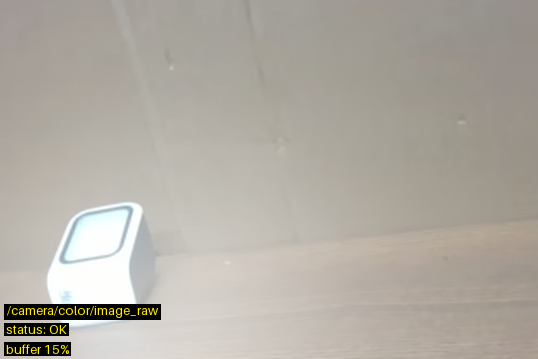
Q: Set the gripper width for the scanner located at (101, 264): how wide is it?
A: 11.5 centimeters.
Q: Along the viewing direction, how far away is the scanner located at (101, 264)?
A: 54.6 centimeters.
